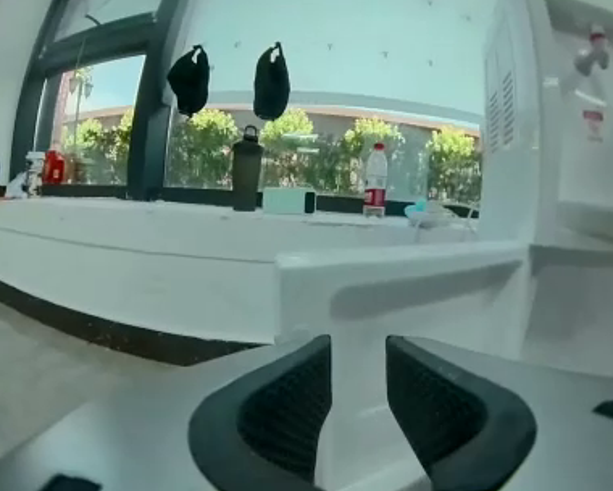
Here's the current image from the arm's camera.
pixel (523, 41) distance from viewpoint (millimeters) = 174
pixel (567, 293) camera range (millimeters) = 195
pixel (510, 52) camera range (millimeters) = 220
